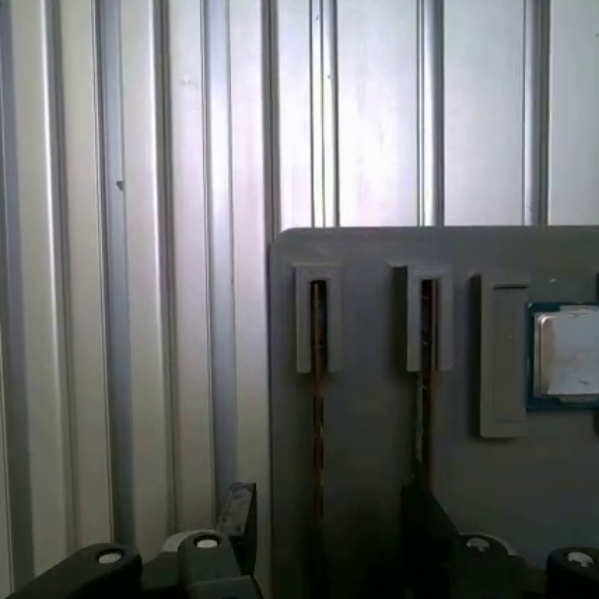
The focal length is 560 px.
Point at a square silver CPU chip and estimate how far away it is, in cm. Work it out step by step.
Location: (580, 340)
Edge pixels: (580, 304), (580, 405)
Size in the image = 405 − 304 = 101 px
Physical size ≈ 3.5 cm
Depth = focal length × physical size / size in the image = 560 × 3.5 / 101 = 19.4 cm
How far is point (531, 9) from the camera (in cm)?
20.3
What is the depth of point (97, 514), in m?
0.213
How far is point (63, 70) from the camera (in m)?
0.203
